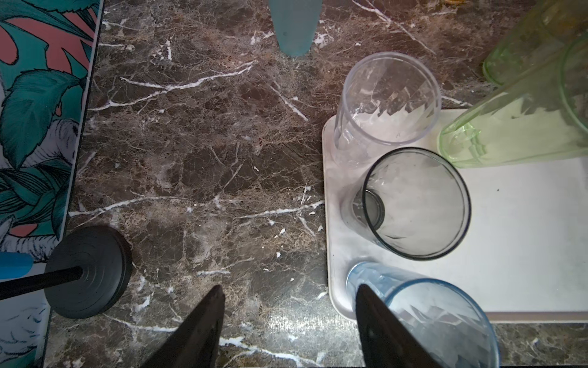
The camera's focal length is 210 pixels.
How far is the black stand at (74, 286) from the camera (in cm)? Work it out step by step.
Actual size ≈ 10.2 cm
Edges: (51, 253), (94, 315)
Apparent size = √((94 − 51)² + (315 − 253)²) = 75 px
Distance = focal length × actual size ÷ apparent size = 210 × 10.2 ÷ 75 = 28.6 cm
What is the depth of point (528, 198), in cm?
29.1
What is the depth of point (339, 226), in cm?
29.3
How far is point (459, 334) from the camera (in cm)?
15.7
